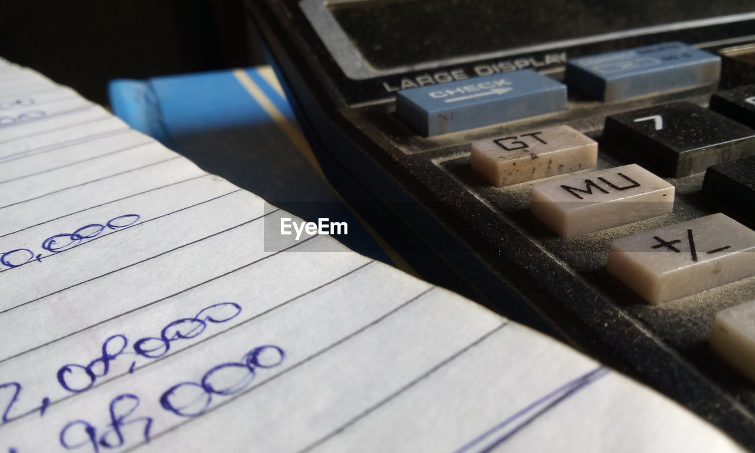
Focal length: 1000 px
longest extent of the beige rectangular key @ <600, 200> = 0.6in
